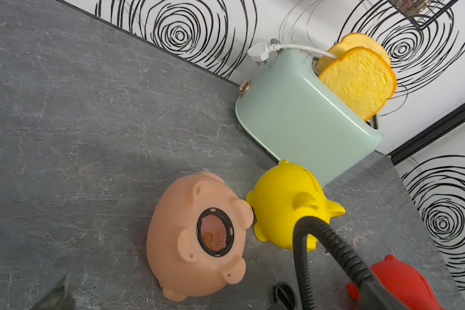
Would moving the yellow piggy bank near <290, 207> rightward in the camera view bring it horizontally closer to the pale pink piggy bank near <187, 239>?
Answer:
no
Does nudging the yellow piggy bank near <290, 207> toward the left edge of the picture mean closing in on the pale pink piggy bank near <187, 239> sideways?
Answer:
yes
